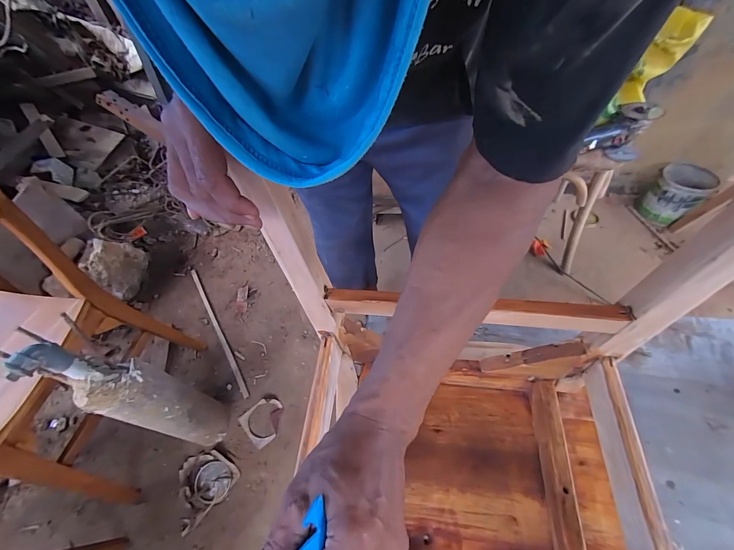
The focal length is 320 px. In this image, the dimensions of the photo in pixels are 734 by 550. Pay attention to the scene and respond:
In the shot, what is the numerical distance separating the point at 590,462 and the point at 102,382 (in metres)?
0.79

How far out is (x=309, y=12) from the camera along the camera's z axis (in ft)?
0.49

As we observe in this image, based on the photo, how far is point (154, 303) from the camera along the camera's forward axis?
1.28 metres

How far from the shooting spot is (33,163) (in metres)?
1.33

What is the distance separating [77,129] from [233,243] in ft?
3.16

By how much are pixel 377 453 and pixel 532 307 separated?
0.861 feet

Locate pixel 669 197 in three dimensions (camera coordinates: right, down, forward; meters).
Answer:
(1.201, -0.308, 1.282)

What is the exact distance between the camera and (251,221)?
0.914ft

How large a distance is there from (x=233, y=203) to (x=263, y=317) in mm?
1020

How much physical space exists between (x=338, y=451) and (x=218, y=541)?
3.007ft

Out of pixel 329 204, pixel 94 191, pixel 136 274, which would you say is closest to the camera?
pixel 329 204

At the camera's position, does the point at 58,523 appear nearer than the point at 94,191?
Yes

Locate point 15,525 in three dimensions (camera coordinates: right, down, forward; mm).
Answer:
(-964, 687, 887)

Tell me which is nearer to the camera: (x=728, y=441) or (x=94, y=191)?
(x=728, y=441)

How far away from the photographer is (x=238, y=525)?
851 mm

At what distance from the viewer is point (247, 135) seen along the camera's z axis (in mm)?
212

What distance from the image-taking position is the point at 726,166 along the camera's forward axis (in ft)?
4.28

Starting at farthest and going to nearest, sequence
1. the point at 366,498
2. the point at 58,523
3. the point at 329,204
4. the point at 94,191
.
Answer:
the point at 94,191
the point at 58,523
the point at 329,204
the point at 366,498

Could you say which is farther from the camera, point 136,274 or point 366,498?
point 136,274

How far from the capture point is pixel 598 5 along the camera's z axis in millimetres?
162

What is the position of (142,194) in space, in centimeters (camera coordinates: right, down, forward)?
(-100.1, -35.8, 143.9)

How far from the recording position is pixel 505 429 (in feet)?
1.60

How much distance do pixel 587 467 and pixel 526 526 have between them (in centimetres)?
11.9
